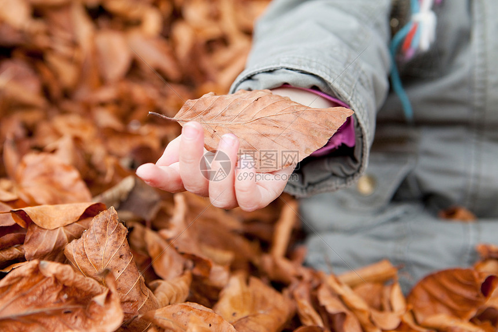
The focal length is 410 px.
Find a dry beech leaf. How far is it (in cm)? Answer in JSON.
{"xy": [263, 124], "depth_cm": 17.3}
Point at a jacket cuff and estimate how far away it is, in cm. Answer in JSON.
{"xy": [316, 166], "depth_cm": 22.3}
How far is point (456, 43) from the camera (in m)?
0.296
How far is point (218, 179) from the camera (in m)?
0.163
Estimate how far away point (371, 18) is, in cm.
26.8
